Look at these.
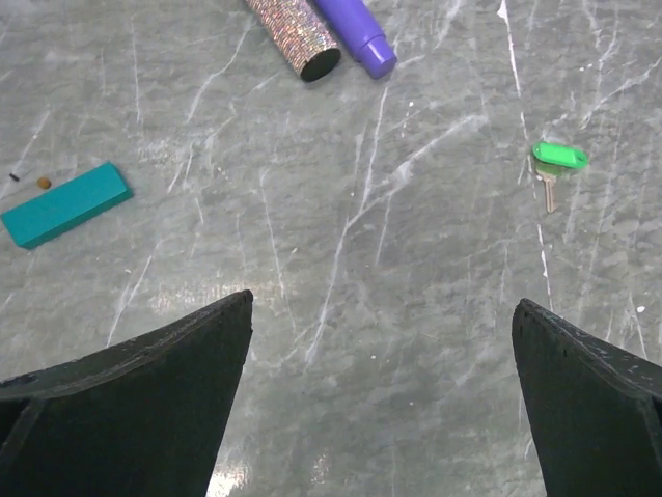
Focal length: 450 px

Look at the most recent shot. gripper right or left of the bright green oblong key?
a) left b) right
a)
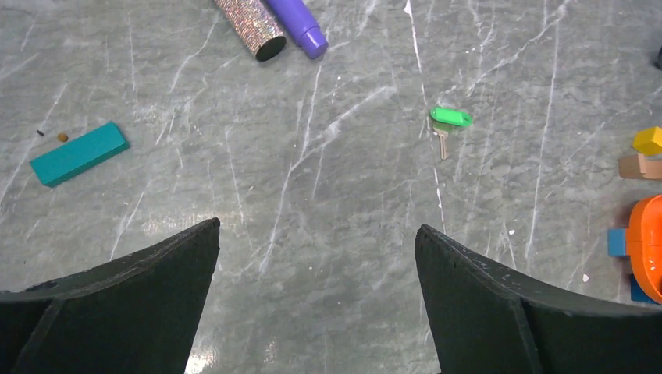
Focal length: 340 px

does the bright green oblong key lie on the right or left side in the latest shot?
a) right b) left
a)
